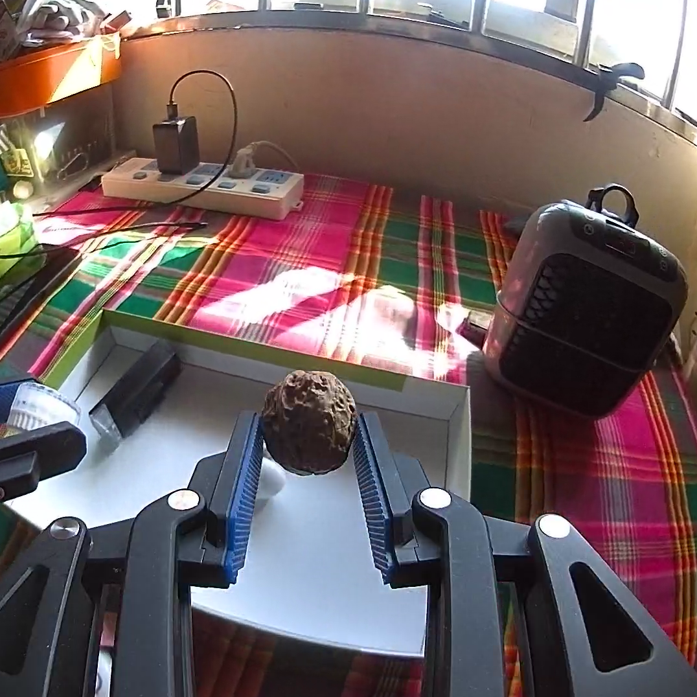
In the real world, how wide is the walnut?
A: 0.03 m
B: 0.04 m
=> A: 0.03 m
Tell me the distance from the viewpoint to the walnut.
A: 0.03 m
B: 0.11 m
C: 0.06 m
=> B: 0.11 m
